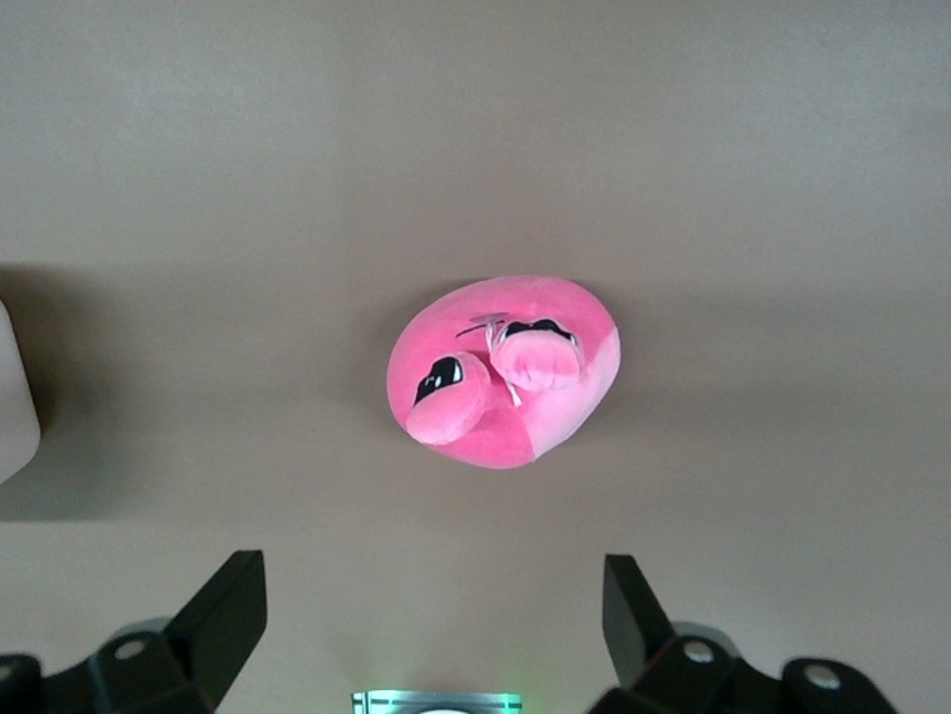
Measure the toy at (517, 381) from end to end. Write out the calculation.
Physical span ≈ 14.0 cm
Edge pixels: (437, 301), (571, 434)
Span in the image = sqrt((571 - 437)^2 + (434 - 301)^2) = 189 px
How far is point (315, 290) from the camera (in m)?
0.513
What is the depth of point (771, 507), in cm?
57.1
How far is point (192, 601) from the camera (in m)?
0.123
